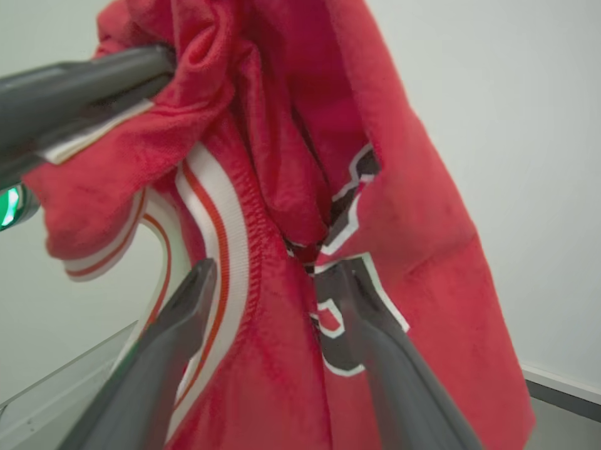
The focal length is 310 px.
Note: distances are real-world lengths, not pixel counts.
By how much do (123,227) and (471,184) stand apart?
540mm

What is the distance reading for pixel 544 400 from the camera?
564 mm

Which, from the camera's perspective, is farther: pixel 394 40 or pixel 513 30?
pixel 394 40

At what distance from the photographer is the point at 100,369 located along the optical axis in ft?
2.241

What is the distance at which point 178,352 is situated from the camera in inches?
2.99

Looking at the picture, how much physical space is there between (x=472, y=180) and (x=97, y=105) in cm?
54.2

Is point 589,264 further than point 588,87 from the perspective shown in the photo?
Yes

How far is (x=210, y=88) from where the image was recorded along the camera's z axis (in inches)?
3.35

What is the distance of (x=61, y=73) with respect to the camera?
0.248 feet

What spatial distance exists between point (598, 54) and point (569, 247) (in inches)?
10.32

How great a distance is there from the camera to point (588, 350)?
50.7 centimetres

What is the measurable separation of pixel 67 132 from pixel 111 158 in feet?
0.048

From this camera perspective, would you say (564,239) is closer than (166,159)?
No

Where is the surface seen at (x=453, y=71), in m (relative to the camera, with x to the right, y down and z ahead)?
(0.228, -0.229, 0.465)

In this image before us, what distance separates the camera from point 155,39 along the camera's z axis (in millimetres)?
94

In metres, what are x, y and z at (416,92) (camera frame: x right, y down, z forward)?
(0.186, -0.214, 0.503)

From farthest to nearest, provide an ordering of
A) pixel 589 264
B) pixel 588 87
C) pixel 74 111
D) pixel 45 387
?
1. pixel 45 387
2. pixel 589 264
3. pixel 588 87
4. pixel 74 111

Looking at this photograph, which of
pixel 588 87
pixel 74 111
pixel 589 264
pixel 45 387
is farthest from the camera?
pixel 45 387

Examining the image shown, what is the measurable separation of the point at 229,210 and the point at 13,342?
74.6 cm

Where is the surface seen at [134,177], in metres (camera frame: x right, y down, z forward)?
(-0.047, -0.013, 0.083)

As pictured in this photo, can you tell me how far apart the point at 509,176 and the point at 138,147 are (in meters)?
0.538

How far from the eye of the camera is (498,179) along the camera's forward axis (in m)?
0.489

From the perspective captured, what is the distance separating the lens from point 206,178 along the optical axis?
3.89 inches
